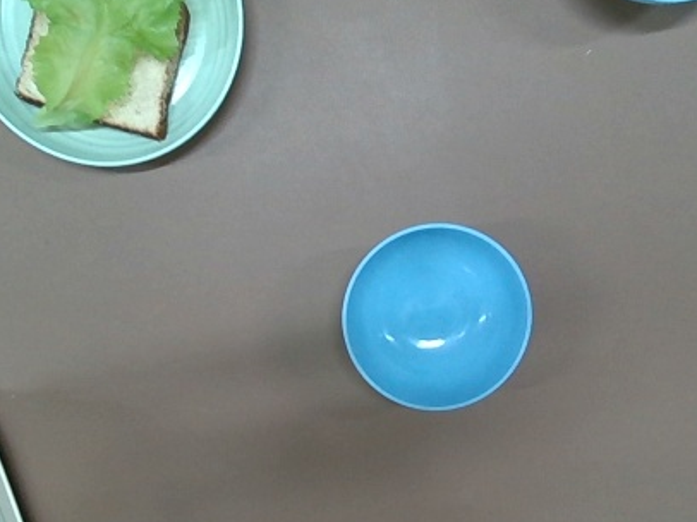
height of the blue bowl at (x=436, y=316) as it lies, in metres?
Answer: 0.046
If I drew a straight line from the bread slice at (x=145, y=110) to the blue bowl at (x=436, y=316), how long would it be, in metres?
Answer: 0.260
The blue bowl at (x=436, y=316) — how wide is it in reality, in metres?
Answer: 0.136
